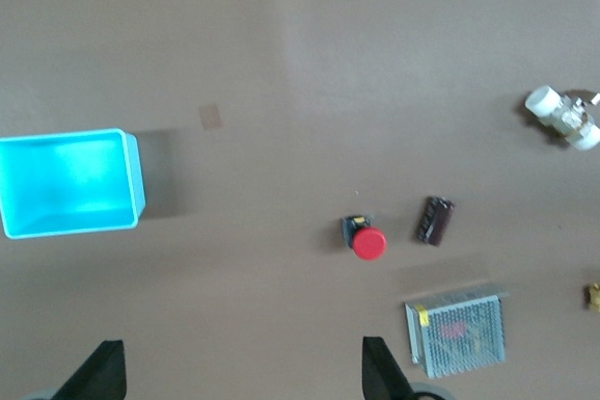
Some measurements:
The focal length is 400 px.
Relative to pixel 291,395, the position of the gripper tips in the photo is higher.
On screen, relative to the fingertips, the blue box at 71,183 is higher.
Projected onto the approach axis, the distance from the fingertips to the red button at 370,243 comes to 30.6 centimeters.
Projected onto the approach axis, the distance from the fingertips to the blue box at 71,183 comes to 34.5 centimeters.
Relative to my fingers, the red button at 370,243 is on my right.
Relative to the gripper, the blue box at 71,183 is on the left.
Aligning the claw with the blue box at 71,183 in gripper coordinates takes 24.2 centimeters to the left and 4.8 centimeters up.
